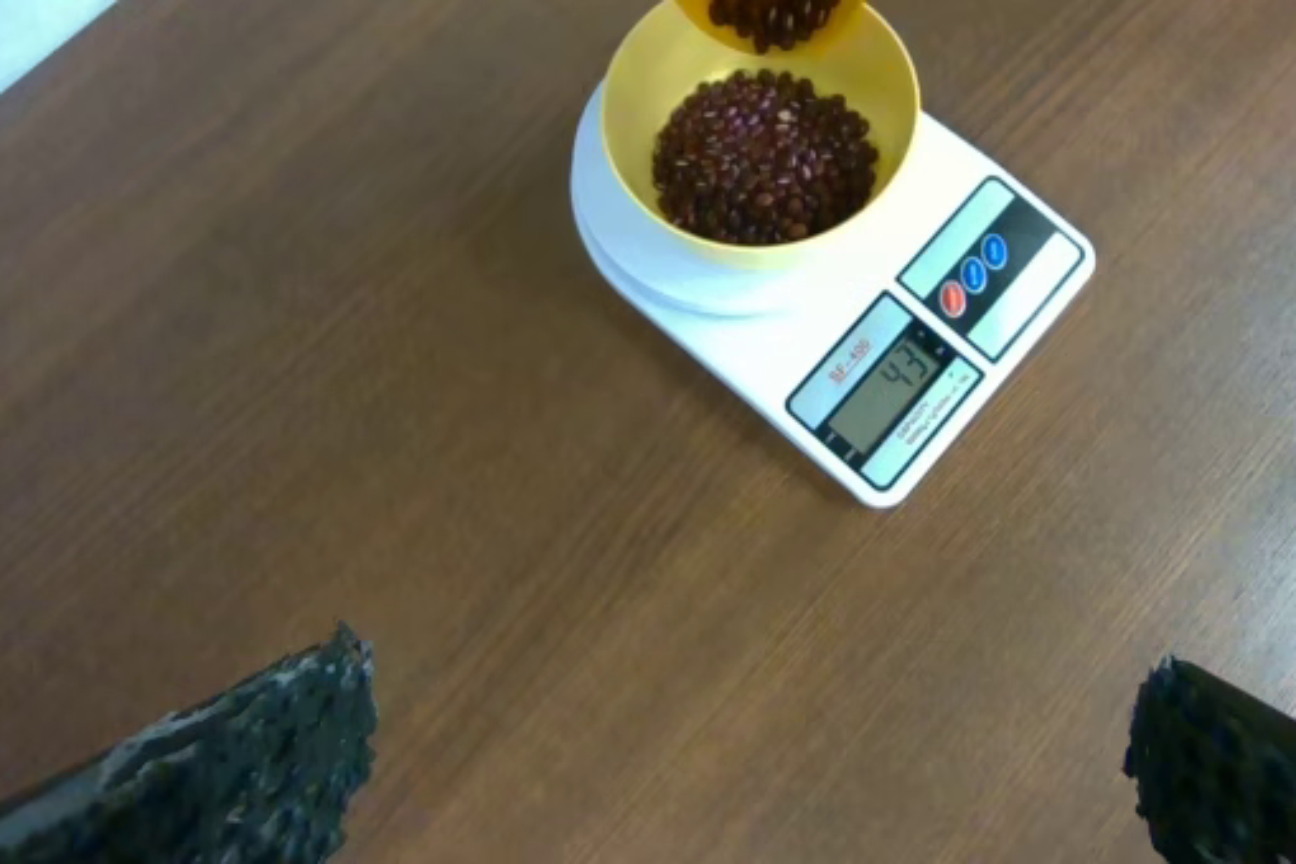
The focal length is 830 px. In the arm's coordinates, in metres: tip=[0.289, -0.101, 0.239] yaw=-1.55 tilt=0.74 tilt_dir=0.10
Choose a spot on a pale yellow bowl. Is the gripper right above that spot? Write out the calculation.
Pale yellow bowl: at (667, 59)
Going straight down, the gripper lands at: (807, 663)
Gap right in the image ~ -0.055 m
Gap up in the image ~ 0.235 m
Image right, in the arm's axes = (cos(yaw), sin(yaw)) = (cos(-1.55), sin(-1.55)) = (0.021, -1.000)
Image up, in the arm's axes = (-sin(yaw), cos(yaw)) = (1.000, 0.021)
Move = gap right * image right + gap up * image up = -0.055 * (0.021, -1.000) + 0.235 * (1.000, 0.021) = (0.234, 0.060) m
New position = tip + move = (0.289, -0.101) + (0.234, 0.060) = (0.523, -0.041) m
Distance to move = sqrt(0.234**2 + 0.060**2) = 0.242 m
Lined up (within 0.02 m)? 0.242 >= 0.02, so no
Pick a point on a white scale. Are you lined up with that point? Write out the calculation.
White scale: at (870, 341)
Going straight down, the gripper lands at: (807, 663)
Gap right in the image ~ 0.027 m
Gap up in the image ~ 0.130 m
Image right, in the arm's axes = (cos(yaw), sin(yaw)) = (cos(-1.55), sin(-1.55)) = (0.021, -1.000)
Image up, in the arm's axes = (-sin(yaw), cos(yaw)) = (1.000, 0.021)
Move = gap right * image right + gap up * image up = 0.027 * (0.021, -1.000) + 0.130 * (1.000, 0.021) = (0.131, -0.024) m
New position = tip + move = (0.289, -0.101) + (0.131, -0.024) = (0.420, -0.125) m
Distance to move = sqrt(0.131**2 + (-0.024)**2) = 0.133 m
Lined up (within 0.02 m)? 0.133 >= 0.02, so no
